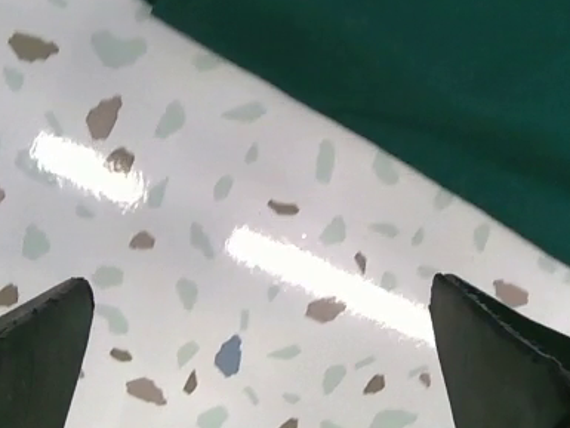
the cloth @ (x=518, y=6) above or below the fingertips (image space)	above
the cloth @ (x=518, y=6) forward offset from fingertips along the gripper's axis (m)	0.14
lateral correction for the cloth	right
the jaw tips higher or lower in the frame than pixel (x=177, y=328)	higher
